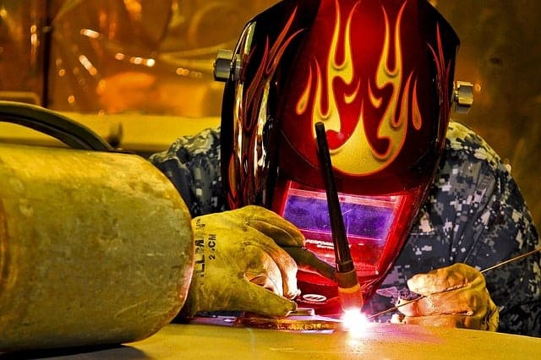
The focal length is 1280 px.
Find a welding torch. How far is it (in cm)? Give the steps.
Location: (339, 231)
Edges: (319, 122), (352, 309)
Apparent size = √((352 - 319)² + (309 - 122)²) = 190 px
Actual size ≈ 17.3 cm
Distance = focal length · actual size / apparent size = 1280 · 17.3 / 190 = 116.5 cm
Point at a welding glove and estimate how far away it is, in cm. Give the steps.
Location: (243, 263)
Edges: (181, 311), (297, 230)
Apparent size = √((297 - 181)² + (311 - 230)²) = 141 px
Actual size ≈ 13.0 cm
Distance = focal length · actual size / apparent size = 1280 · 13.0 / 141 = 118.0 cm
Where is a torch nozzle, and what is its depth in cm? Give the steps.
Location: (349, 291)
Edges: (344, 272), (354, 308)
Apparent size = √((354 - 344)² + (308 - 272)²) = 37 px
Actual size ≈ 3.4 cm
Distance = focal length · actual size / apparent size = 1280 · 3.4 / 37 = 117.6 cm
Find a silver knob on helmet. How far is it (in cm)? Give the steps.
Location: (463, 96)
Edges: (461, 113), (464, 81)
Apparent size = √((464 - 461)² + (113 - 81)²) = 32 px
Actual size ≈ 3.5 cm
Distance = focal length · actual size / apparent size = 1280 · 3.5 / 32 = 140.0 cm
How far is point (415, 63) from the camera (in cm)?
132.6
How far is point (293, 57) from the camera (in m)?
1.318
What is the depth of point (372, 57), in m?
1.309
